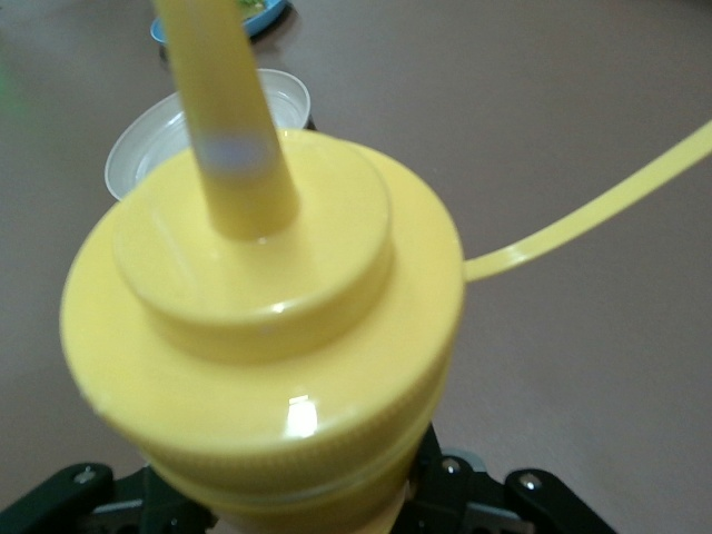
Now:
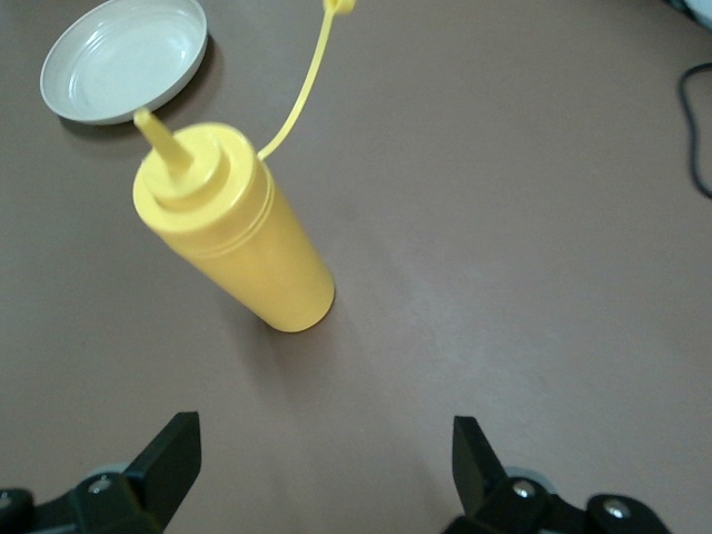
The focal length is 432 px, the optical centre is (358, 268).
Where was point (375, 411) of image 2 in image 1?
out of view
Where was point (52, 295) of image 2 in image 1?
[18, 449]
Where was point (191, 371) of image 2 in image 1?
out of view
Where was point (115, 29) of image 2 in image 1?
hidden
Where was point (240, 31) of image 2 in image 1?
[350, 122]
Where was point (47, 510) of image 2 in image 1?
on the gripper
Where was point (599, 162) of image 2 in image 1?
out of view
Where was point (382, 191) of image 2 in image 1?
[544, 397]
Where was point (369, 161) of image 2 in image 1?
[522, 336]
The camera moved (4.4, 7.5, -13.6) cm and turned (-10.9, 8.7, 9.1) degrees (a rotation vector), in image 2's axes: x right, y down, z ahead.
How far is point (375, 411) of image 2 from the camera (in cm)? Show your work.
Match in image 1: out of view, so can't triangulate
Depth ≈ 29.8 cm
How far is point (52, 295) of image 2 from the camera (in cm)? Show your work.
Match in image 1: (18, 449)
Lens distortion: small
With the camera's turn undone = (18, 449) rotated by (10.9, -8.7, -9.1) degrees = (-40, 434)
Disparity in y = 434 − 295 = 139 px
Pixels from centre = 434 − 268 = 166 px
Depth = (focal length × move down − pixels from centre × move ahead) ÷ disparity = (432 × 7.5 − 166 × (-13.6)) ÷ 139 = (3240 − (-2257.6)) ÷ 139 = 5497.6 ÷ 139 = 39.6 cm
